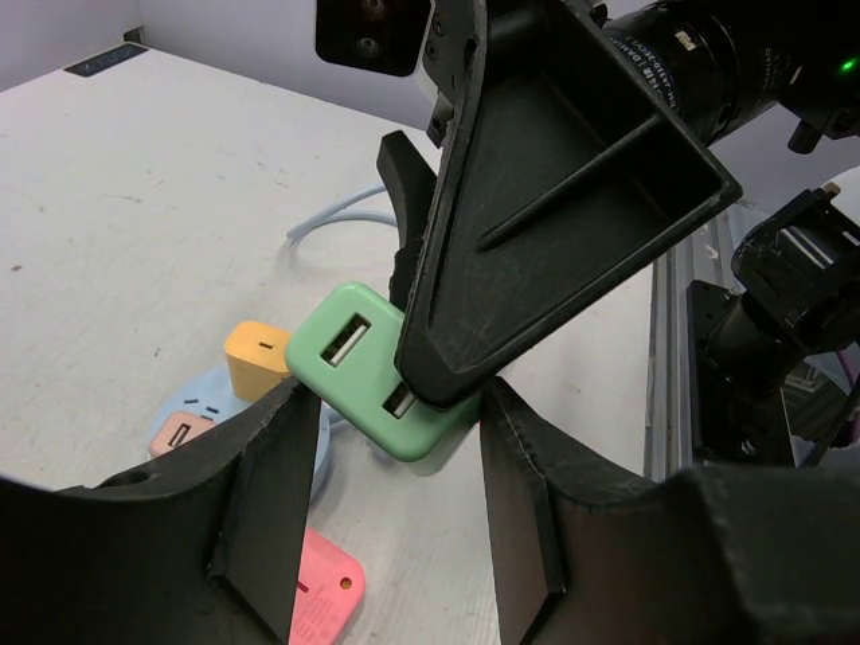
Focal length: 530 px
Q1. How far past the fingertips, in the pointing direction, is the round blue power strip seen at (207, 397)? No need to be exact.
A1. about 8 cm

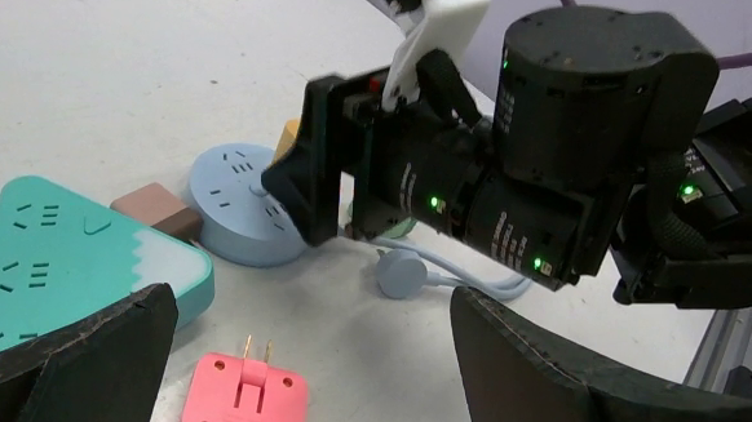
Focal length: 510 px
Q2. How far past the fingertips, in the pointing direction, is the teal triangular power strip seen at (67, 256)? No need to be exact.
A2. about 8 cm

